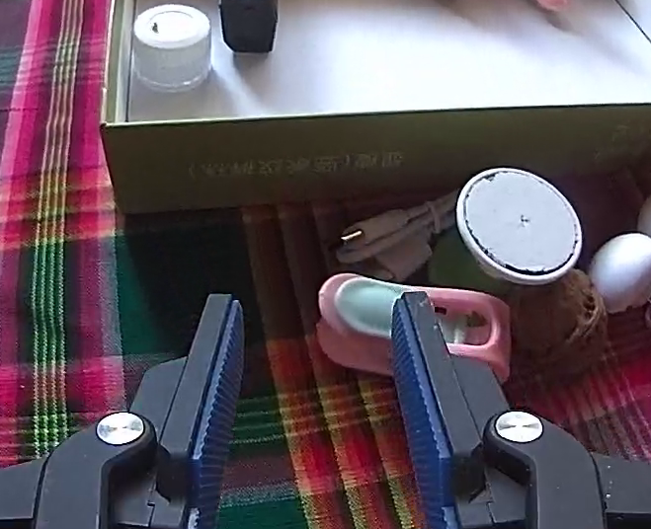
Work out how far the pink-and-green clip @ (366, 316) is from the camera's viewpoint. About 137 mm.
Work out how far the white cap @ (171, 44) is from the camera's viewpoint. About 180 mm.
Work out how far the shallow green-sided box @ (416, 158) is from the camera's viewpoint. About 169 mm.
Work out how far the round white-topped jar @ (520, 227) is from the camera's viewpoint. About 145 mm.
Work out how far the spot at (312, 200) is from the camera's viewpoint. About 177 mm.
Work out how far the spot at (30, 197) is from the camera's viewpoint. About 169 mm.
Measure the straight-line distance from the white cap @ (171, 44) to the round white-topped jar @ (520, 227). About 120 mm.
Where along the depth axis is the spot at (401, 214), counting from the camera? About 165 mm.
